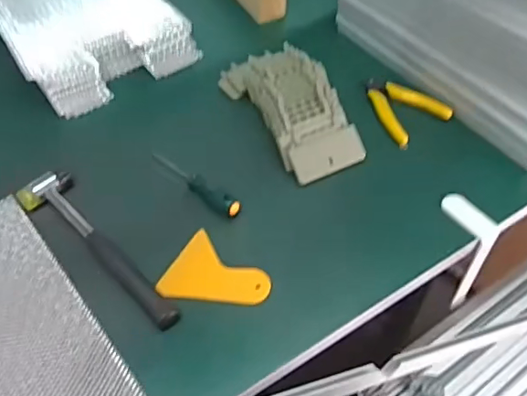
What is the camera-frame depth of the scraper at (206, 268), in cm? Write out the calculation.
Edge pixels: (183, 248), (263, 302)
Real span parallel to the image plane ~ 9.7 cm
Apparent span = sqrt((263 - 183)**2 + (302 - 248)**2) = 97 px
Focal length ~ 530 px
Distance from the camera = focal length * real span / apparent span = 530 * 9.7 / 97 = 53.0 cm
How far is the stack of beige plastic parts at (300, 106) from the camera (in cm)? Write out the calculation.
Edge pixels: (251, 56), (343, 170)
Real span parallel to the image plane ~ 17.8 cm
Apparent span = sqrt((343 - 251)**2 + (170 - 56)**2) = 146 px
Distance from the camera = focal length * real span / apparent span = 530 * 17.8 / 146 = 64.6 cm
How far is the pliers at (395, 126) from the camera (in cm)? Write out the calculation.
Edge pixels: (368, 85), (406, 148)
Real span parallel to the image plane ~ 9.0 cm
Apparent span = sqrt((406 - 368)**2 + (148 - 85)**2) = 74 px
Distance from the camera = focal length * real span / apparent span = 530 * 9.0 / 74 = 64.5 cm
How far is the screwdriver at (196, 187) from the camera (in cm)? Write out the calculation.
Edge pixels: (154, 158), (240, 211)
Real span parallel to the image plane ~ 11.4 cm
Apparent span = sqrt((240 - 154)**2 + (211 - 158)**2) = 101 px
Distance from the camera = focal length * real span / apparent span = 530 * 11.4 / 101 = 59.8 cm
